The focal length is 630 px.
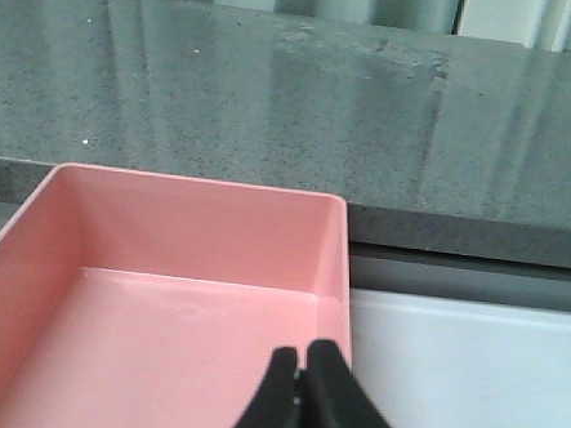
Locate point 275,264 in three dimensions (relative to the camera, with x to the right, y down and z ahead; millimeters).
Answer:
(-9, 46, 567)

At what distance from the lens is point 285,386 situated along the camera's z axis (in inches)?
3.74

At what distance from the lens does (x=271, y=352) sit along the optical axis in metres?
0.508

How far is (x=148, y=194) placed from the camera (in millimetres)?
535

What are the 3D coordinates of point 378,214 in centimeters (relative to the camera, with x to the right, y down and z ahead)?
(8.2, 0.1, 55.6)

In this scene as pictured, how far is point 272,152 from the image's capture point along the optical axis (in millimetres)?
622

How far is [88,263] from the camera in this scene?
0.574 metres

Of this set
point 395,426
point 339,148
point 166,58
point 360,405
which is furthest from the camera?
point 166,58

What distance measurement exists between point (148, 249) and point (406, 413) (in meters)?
0.258

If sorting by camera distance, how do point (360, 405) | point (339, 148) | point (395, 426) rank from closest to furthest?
point (360, 405), point (395, 426), point (339, 148)

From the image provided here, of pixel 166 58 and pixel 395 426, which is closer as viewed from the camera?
pixel 395 426

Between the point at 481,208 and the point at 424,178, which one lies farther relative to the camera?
the point at 424,178

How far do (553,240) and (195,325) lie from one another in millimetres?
324

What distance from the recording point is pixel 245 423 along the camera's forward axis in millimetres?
86

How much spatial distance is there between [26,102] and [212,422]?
0.391 meters

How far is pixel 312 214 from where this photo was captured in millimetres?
539

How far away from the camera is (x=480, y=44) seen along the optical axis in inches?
43.46

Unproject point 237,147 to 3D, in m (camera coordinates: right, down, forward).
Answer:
(-0.047, -0.065, 0.624)

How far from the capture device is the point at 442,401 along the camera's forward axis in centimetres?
49.2

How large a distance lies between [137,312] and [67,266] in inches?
2.90

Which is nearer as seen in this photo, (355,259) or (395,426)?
(395,426)

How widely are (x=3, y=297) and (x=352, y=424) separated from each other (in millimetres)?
409

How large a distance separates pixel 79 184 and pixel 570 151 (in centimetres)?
53.5
